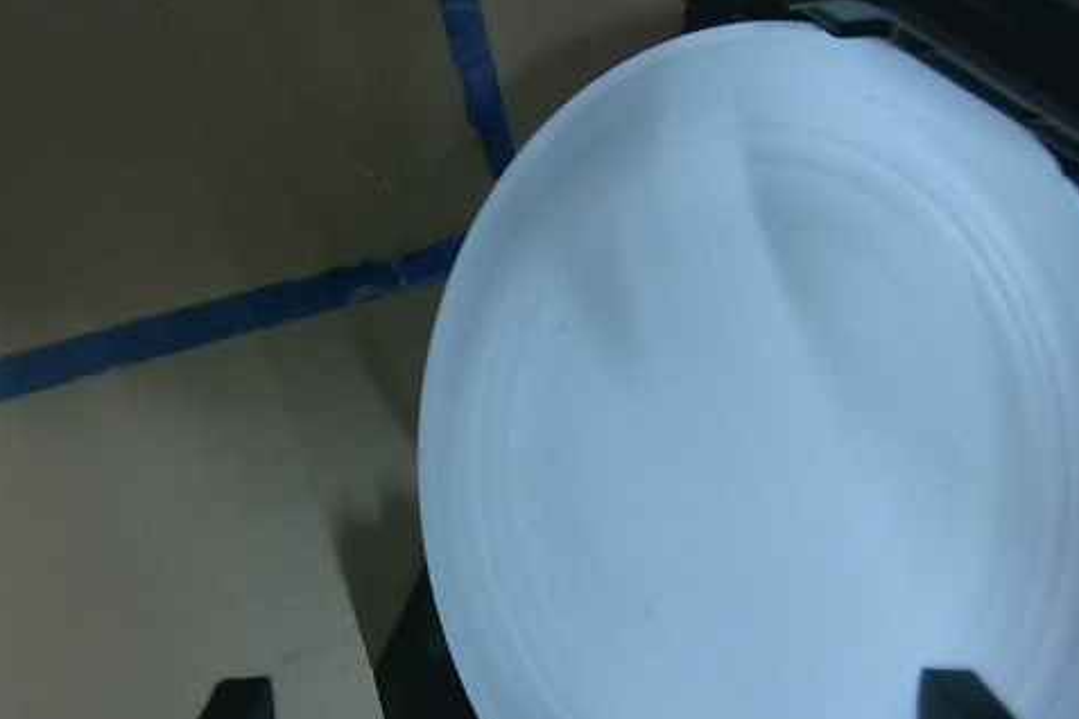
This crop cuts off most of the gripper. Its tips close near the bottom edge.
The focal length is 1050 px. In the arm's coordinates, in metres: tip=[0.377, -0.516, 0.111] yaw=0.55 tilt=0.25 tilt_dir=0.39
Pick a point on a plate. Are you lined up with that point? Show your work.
Plate: pixel (795, 423)
Going straight down, the gripper lands at: (492, 552)
Offset right in the picture ~ 0.086 m
Offset up in the picture ~ 0.014 m
Picture right, in the arm's axes = (cos(yaw), sin(yaw)) = (cos(0.55), sin(0.55)) = (0.853, 0.523)
Picture up, in the arm's axes = (-sin(yaw), cos(yaw)) = (-0.523, 0.853)
Move = offset right * picture right + offset up * picture up = 0.086 * (0.853, 0.523) + 0.014 * (-0.523, 0.853) = (0.066, 0.057) m
Goal = tip + move = (0.377, -0.516) + (0.066, 0.057) = (0.443, -0.459) m
Length of the move = sqrt(0.066**2 + 0.057**2) = 0.087 m
Lined up (within 0.02 m)? 0.087 >= 0.02, so no
